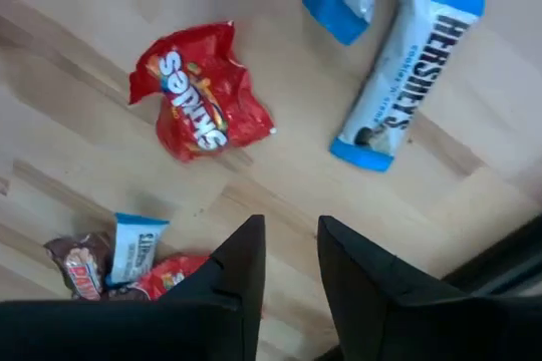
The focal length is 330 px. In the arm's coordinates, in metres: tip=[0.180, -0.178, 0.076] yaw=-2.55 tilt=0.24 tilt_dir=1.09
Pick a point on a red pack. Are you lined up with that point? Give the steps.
Red pack: pixel (213, 116)
Where the gripper would land: (319, 144)
Offset right in the image ≈ -0.053 m
Offset up in the image ≈ 0.018 m
Image right, in the arm's axes = (cos(yaw), sin(yaw)) = (cos(-2.55), sin(-2.55)) = (-0.830, -0.558)
Image up, in the arm's axes = (-sin(yaw), cos(yaw)) = (0.558, -0.830)
Move = offset right · image right + offset up · image up = -0.053 · (-0.830, -0.558) + 0.018 · (0.558, -0.830) = (0.054, 0.015) m
Target = tip + move = (0.180, -0.178) + (0.054, 0.015) = (0.234, -0.163) m
Length of the move = √(0.054² + 0.015²) = 0.056 m
Lined up (within 0.02 m)? 0.056 ≥ 0.02, so no
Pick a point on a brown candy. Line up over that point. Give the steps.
Brown candy: pixel (79, 252)
Where the gripper would land: (319, 144)
Offset right in the image ≈ -0.160 m
Offset up in the image ≈ -0.086 m
Image right, in the arm's axes = (cos(yaw), sin(yaw)) = (cos(-2.55), sin(-2.55)) = (-0.830, -0.558)
Image up, in the arm's axes = (-sin(yaw), cos(yaw)) = (0.558, -0.830)
Move = offset right · image right + offset up · image up = -0.160 · (-0.830, -0.558) + (-0.086) · (0.558, -0.830) = (0.085, 0.161) m
Target = tip + move = (0.180, -0.178) + (0.085, 0.161) = (0.265, -0.017) m
Length of the move = √(0.085² + 0.161²) = 0.182 m
Lined up before the move (within 0.02 m)? 0.182 ≥ 0.02, so no
